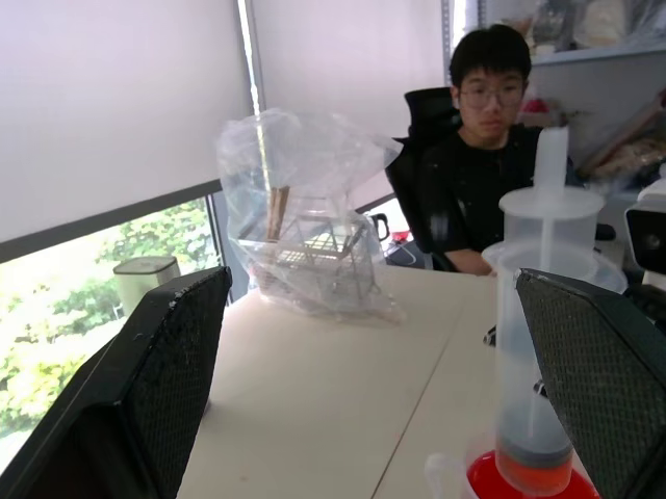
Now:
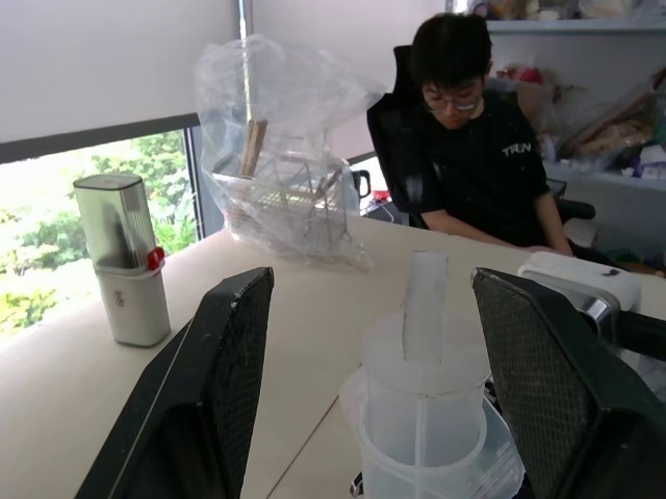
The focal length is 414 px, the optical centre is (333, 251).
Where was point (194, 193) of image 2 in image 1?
[218, 255]
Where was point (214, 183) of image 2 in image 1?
[241, 249]
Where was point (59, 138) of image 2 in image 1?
[91, 218]
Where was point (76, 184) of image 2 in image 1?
[114, 270]
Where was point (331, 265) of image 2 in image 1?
[363, 320]
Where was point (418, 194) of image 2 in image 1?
[443, 233]
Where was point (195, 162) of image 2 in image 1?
[217, 225]
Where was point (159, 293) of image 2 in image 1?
hidden
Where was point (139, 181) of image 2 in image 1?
[174, 260]
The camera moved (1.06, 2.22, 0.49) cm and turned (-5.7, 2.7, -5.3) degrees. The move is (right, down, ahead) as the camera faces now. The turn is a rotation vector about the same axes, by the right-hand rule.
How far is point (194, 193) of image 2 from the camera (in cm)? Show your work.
Same point in image 1: (218, 255)
Lens distortion: small
Without the rotation = (218, 255) rotated by (5.7, -2.7, 5.3) degrees = (198, 202)
Shift in y = 202 - 193 = 9 px, too small to triangulate
Depth ~ 109.4 cm
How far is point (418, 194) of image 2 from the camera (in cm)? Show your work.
Same point in image 1: (443, 233)
Lens distortion: small
Without the rotation = (443, 233) rotated by (5.7, -2.7, 5.3) degrees = (426, 201)
Shift in x = 426 - 418 = 8 px, too small to triangulate
Depth ~ 105.7 cm
